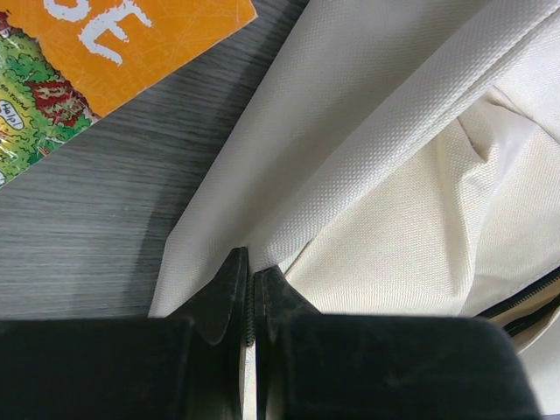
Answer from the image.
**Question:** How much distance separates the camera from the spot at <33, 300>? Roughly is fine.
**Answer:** 6 inches

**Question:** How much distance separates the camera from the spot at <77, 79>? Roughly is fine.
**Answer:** 4 inches

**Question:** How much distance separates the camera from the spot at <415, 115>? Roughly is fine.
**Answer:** 5 inches

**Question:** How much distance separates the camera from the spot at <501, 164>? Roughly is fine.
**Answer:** 8 inches

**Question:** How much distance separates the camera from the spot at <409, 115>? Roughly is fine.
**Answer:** 5 inches

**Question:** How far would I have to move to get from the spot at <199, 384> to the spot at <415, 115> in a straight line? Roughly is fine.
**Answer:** 4 inches

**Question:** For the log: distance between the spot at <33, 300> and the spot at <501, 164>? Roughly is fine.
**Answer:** 10 inches

